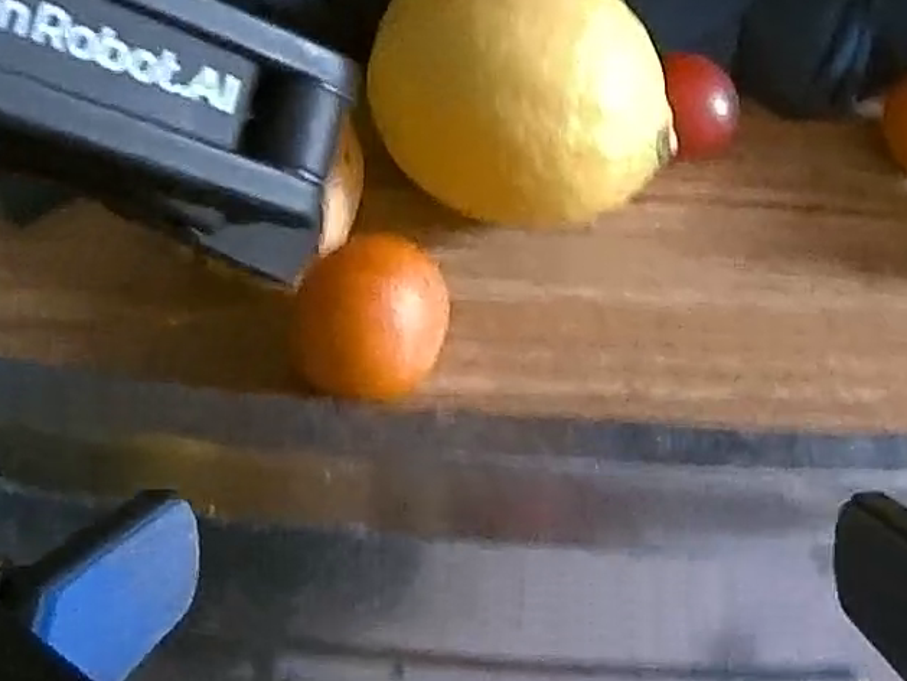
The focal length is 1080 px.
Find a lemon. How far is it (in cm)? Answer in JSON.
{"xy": [519, 84], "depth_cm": 19.8}
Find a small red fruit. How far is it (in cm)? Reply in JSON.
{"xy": [702, 106], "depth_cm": 23.4}
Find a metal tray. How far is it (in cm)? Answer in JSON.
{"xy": [361, 466], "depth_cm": 19.0}
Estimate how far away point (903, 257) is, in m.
0.233
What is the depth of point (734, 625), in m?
0.185
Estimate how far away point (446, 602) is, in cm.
18.7
